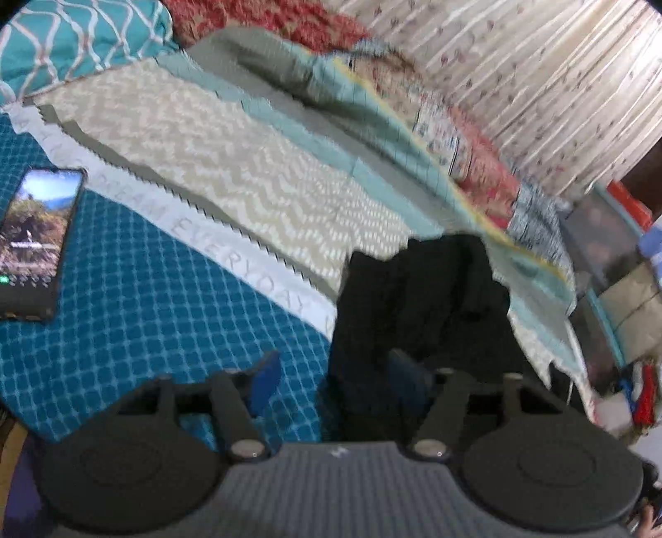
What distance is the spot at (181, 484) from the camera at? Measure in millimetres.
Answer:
44 millimetres
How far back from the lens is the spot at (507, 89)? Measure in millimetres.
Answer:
1042 millimetres
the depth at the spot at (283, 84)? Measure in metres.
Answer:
0.575 metres
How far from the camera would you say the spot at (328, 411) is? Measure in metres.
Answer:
0.224 metres
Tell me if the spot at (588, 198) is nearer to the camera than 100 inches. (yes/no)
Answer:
yes
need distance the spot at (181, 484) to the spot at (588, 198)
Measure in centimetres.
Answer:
186.3 centimetres
